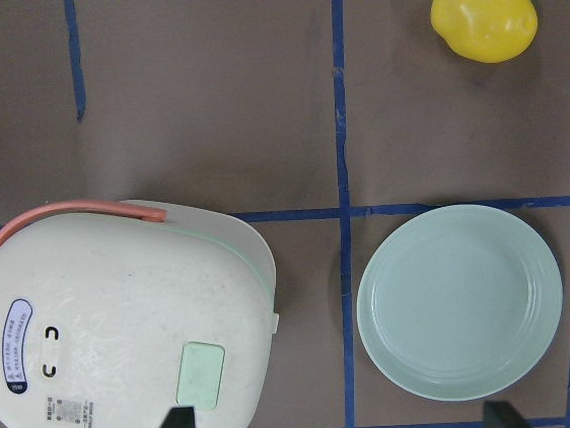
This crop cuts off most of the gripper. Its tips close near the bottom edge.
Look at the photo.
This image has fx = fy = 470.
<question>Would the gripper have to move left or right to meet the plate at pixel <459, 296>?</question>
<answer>Right</answer>
